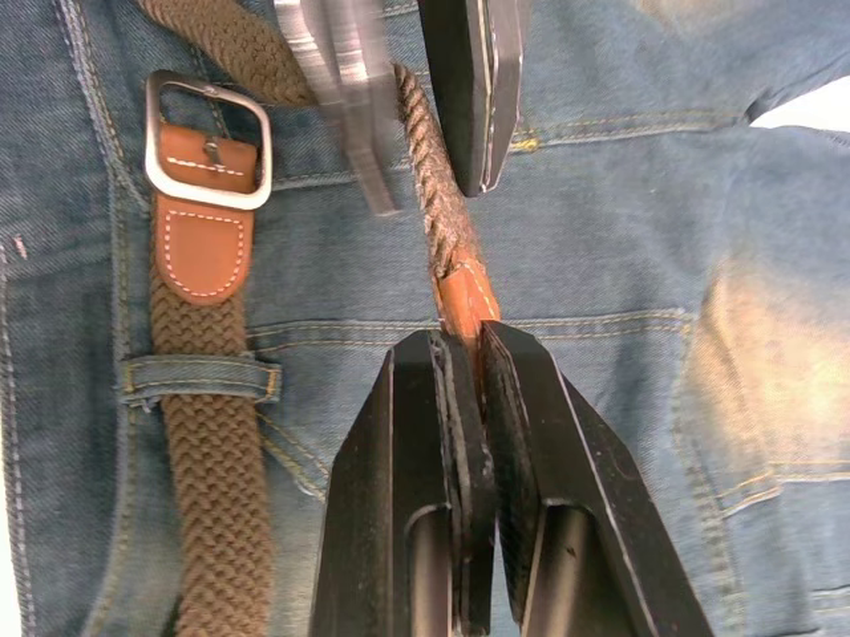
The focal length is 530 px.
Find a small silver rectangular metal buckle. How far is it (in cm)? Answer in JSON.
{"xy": [169, 186], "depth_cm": 16.0}
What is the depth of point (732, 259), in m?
0.280
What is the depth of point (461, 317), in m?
0.091
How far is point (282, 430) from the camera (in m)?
0.189
